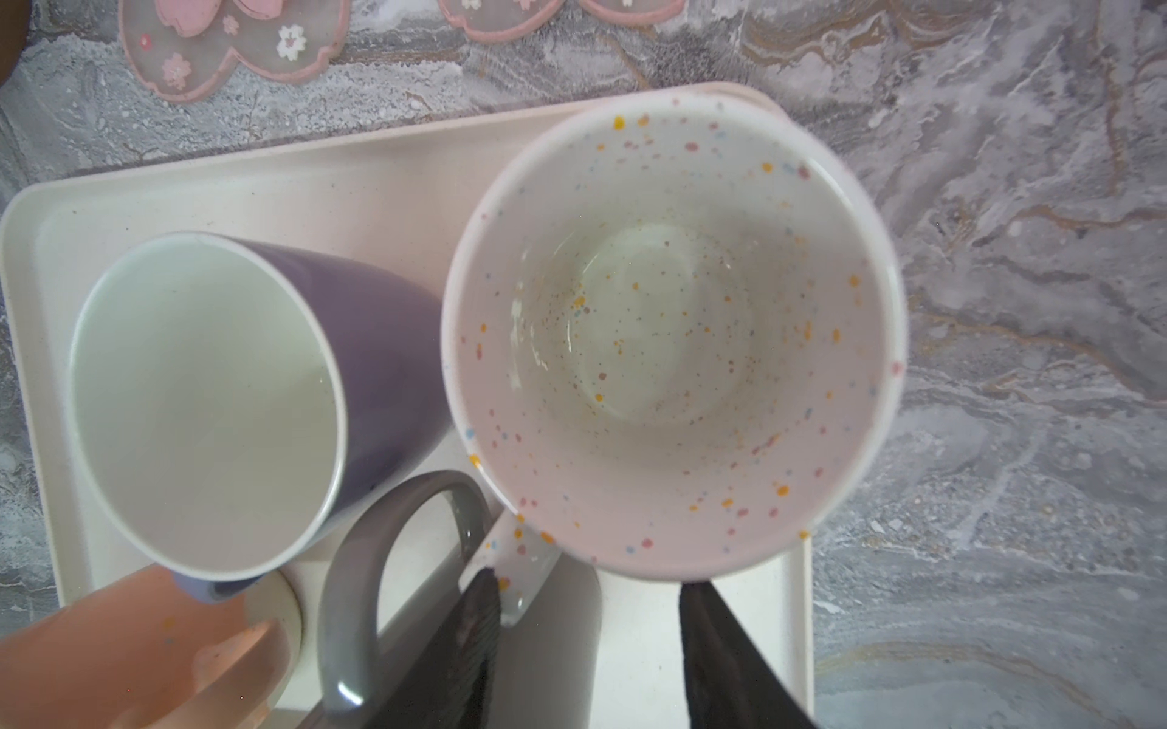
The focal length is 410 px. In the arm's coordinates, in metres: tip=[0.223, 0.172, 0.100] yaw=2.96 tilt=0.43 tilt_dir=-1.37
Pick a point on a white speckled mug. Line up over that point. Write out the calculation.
White speckled mug: at (674, 320)
Going straight down, the gripper lands at: (616, 463)
Gap right in the picture ≈ 0.024 m
Gap up in the picture ≈ 0.058 m
Picture right, in the arm's axes = (cos(yaw), sin(yaw)) = (cos(2.96), sin(2.96)) = (-0.984, 0.181)
Picture up, in the arm's axes = (-sin(yaw), cos(yaw)) = (-0.181, -0.984)
Move = gap right · picture right + gap up · picture up = 0.024 · (-0.984, 0.181) + 0.058 · (-0.181, -0.984) = (-0.034, -0.053) m
Target = tip + move = (0.223, 0.172) + (-0.034, -0.053) = (0.189, 0.119) m
Distance to move = √((-0.034)² + (-0.053)²) = 0.063 m
Lined up already (within 0.02 m)? 0.063 ≥ 0.02, so no
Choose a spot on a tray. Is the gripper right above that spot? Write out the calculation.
Tray: at (374, 195)
Going straight down, the gripper lands at: (616, 463)
Gap right in the picture ≈ -0.109 m
Gap up in the picture ≈ 0.112 m
Picture right, in the arm's axes = (cos(yaw), sin(yaw)) = (cos(2.96), sin(2.96)) = (-0.984, 0.181)
Picture up, in the arm's axes = (-sin(yaw), cos(yaw)) = (-0.181, -0.984)
Move = gap right · picture right + gap up · picture up = -0.109 · (-0.984, 0.181) + 0.112 · (-0.181, -0.984) = (0.087, -0.130) m
Target = tip + move = (0.223, 0.172) + (0.087, -0.130) = (0.310, 0.042) m
Distance to move = √(0.087² + (-0.130)²) = 0.156 m
Lined up (within 0.02 m)? 0.156 ≥ 0.02, so no
